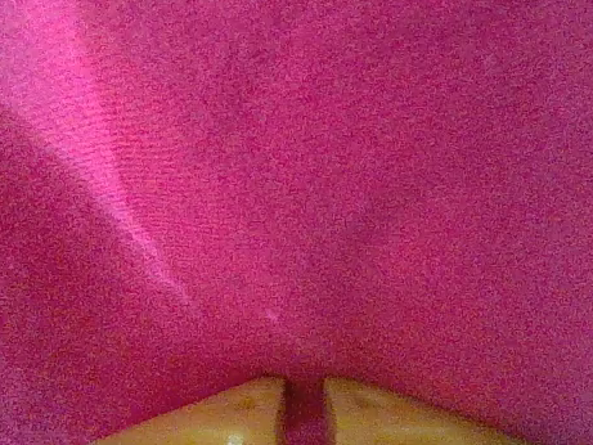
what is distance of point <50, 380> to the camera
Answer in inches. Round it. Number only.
4
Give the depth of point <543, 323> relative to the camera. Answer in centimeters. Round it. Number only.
7
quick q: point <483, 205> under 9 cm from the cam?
yes
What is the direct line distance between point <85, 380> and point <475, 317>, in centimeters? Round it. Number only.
7
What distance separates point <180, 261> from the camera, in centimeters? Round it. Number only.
8
